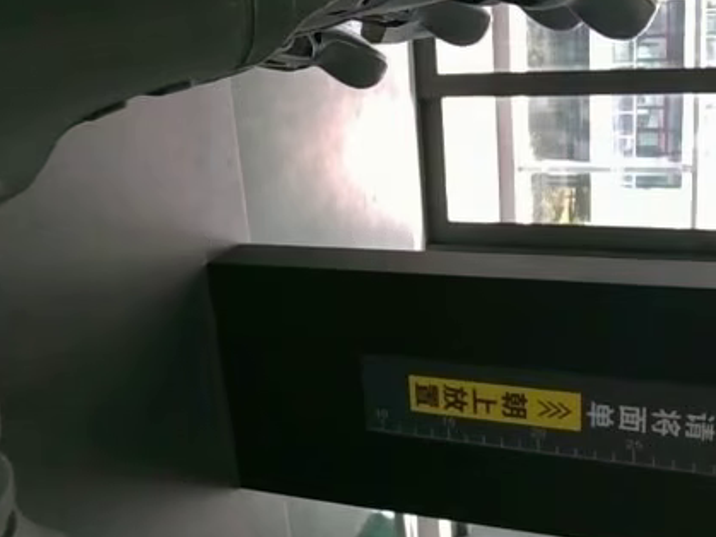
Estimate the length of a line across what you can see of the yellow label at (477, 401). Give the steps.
Real size ≈ 9.1 cm
Endpoints: (409, 394), (582, 413)
Size in pixels = √((582 − 409)² + (413 − 394)²) = 174 px
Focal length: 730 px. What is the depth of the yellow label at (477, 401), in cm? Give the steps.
Depth = focal length × real size / size in pixels = 730 × 9.1 / 174 = 38.2 cm
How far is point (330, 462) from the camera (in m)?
0.416
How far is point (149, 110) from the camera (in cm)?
37.2
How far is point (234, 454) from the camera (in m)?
0.441
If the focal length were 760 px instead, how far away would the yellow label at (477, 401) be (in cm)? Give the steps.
Depth = focal length × real size / size in pixels = 760 × 9.1 / 174 = 39.7 cm
